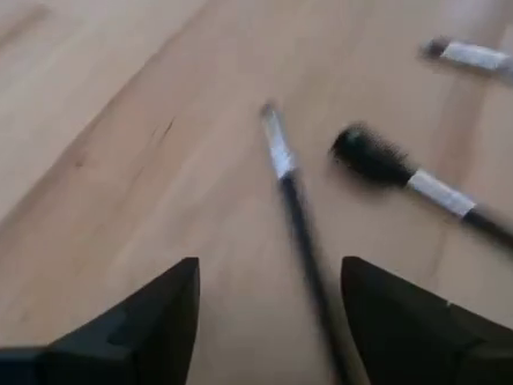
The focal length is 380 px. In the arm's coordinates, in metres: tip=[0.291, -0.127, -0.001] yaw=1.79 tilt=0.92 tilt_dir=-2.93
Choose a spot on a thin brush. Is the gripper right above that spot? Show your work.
Thin brush: at (304, 236)
Spot straight below the gripper: (270, 295)
Error right in the picture ≈ 0.013 m
Error up in the picture ≈ 0.020 m
Picture right, in the arm's axes = (cos(yaw), sin(yaw)) = (cos(1.79), sin(1.79)) = (-0.217, 0.976)
Picture up, in the arm's axes = (-sin(yaw), cos(yaw)) = (-0.976, -0.217)
Move = error right × picture right + error up × picture up = 0.013 × (-0.217, 0.976) + 0.020 × (-0.976, -0.217) = (-0.022, 0.008) m
Target = tip + move = (0.291, -0.127) + (-0.022, 0.008) = (0.269, -0.119) m
Distance to move = √((-0.022)² + 0.008²) = 0.023 m
Lined up (within 0.02 m)? 0.023 ≥ 0.02, so no
